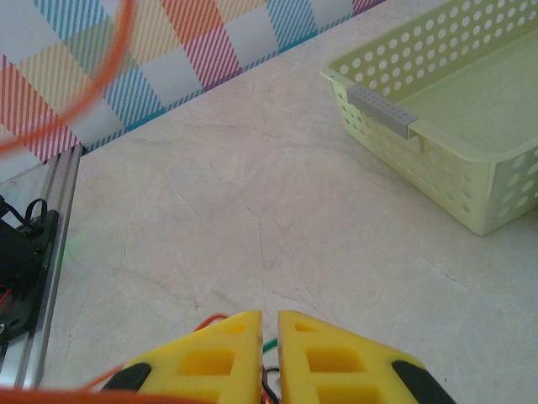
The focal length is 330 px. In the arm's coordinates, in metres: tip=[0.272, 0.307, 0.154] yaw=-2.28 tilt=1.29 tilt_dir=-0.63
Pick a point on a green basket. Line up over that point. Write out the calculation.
Green basket: at (504, 189)
Spot straight below the gripper: below the picture
Offset right in the picture ≈ 0.128 m
Offset up in the picture ≈ 0.111 m
Picture right, in the arm's axes = (cos(yaw), sin(yaw)) = (cos(-2.28), sin(-2.28)) = (-0.651, -0.759)
Picture up, in the arm's axes = (-sin(yaw), cos(yaw)) = (0.759, -0.651)
Move = offset right × picture right + offset up × picture up = 0.128 × (-0.651, -0.759) + 0.111 × (0.759, -0.651) = (0.001, -0.169) m
Target = tip + move = (0.272, 0.307) + (0.001, -0.169) = (0.273, 0.138) m
Distance to move = √(0.001² + (-0.169)²) = 0.169 m
Lined up before moving (within 0.02 m)? 0.169 ≥ 0.02, so no
